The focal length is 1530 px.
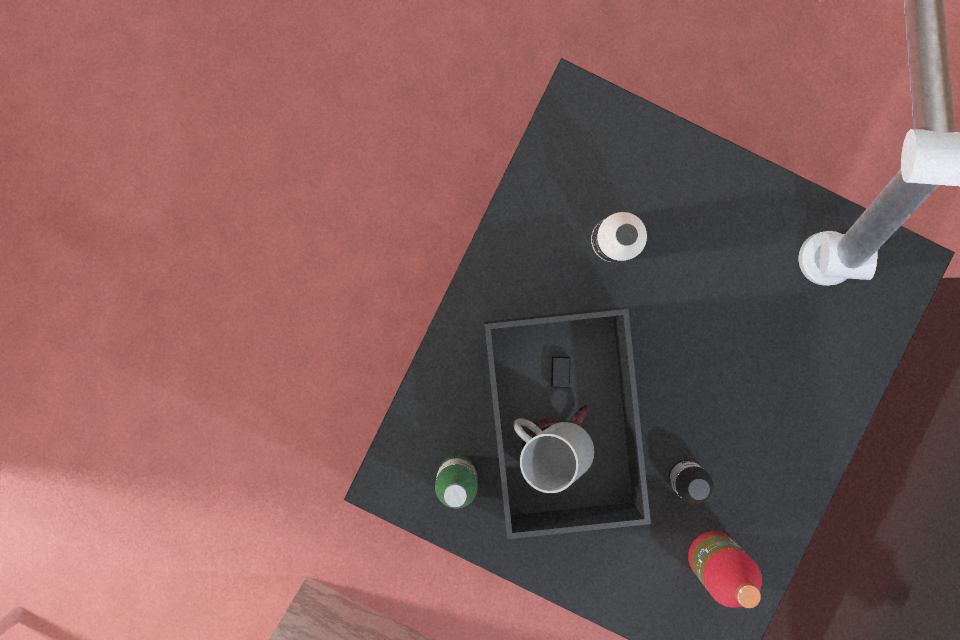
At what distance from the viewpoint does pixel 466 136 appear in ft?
9.500

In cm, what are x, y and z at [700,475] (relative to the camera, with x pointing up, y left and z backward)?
(-22.1, -31.4, -217.9)

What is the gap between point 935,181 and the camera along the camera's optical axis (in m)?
1.739

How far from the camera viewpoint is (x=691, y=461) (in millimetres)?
2278

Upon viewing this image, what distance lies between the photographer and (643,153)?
89.85 inches

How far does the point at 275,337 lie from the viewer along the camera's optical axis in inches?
114.28

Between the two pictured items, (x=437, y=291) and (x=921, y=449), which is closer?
(x=921, y=449)

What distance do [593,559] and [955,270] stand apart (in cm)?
105.2

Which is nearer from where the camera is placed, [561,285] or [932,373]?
[561,285]

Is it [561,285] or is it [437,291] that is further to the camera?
[437,291]

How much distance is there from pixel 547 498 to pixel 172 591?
959mm

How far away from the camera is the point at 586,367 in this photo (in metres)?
2.285

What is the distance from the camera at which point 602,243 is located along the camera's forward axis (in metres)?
2.138

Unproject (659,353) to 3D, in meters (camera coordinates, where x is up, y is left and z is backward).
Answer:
(-0.050, -0.268, -2.288)

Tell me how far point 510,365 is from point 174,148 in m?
0.957

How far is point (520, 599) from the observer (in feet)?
9.556

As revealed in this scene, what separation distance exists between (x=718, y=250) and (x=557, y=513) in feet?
1.505

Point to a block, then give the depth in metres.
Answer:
(560,372), 2.256 metres
